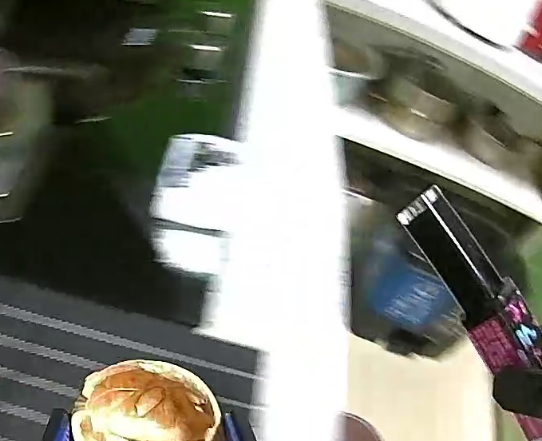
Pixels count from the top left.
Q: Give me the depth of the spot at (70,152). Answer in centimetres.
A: 35.9 cm
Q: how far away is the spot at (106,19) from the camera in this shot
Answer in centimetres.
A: 53.8 cm
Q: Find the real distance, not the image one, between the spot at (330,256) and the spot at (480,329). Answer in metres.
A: 0.214 m
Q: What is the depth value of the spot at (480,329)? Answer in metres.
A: 0.165 m
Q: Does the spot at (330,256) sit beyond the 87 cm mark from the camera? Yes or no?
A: no
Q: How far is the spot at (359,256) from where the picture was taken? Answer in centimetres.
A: 138.9 cm
